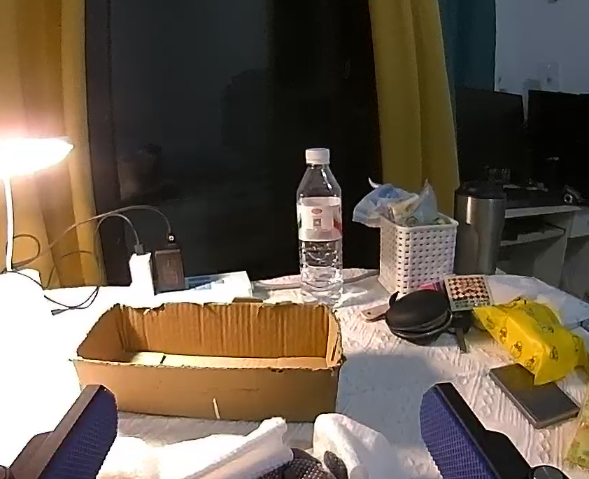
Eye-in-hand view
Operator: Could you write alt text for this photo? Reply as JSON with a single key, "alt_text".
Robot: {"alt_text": "A cluttered table with a white cover in front of a dark window with yellow curtains, lit by a lamp on the left."}
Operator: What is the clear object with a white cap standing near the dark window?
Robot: A plastic water bottle
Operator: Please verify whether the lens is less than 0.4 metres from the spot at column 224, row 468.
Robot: yes
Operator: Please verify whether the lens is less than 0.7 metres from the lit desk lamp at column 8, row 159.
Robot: yes
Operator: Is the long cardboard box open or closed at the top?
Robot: Open at the top
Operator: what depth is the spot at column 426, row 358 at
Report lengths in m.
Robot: 0.479
